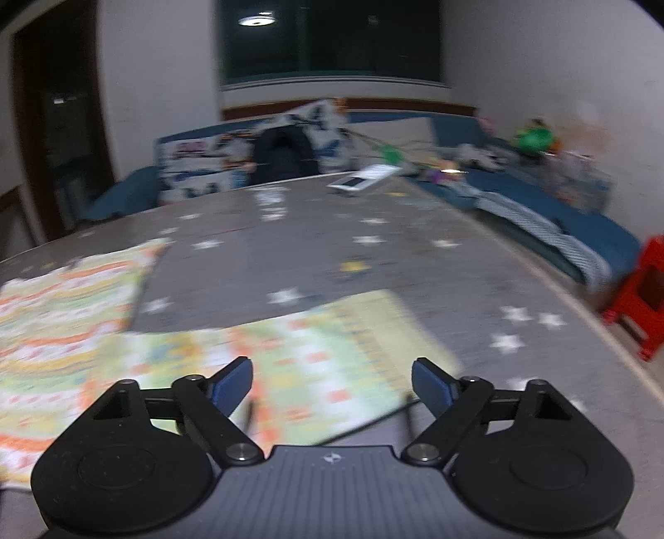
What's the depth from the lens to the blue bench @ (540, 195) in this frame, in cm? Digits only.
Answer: 128.1
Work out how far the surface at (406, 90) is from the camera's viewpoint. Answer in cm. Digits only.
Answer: 222.7
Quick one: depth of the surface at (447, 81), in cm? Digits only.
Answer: 231.0
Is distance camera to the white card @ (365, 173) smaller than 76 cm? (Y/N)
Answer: Y
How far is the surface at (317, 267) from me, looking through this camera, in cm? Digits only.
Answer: 29.4
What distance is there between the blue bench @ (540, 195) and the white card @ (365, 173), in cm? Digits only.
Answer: 130.8
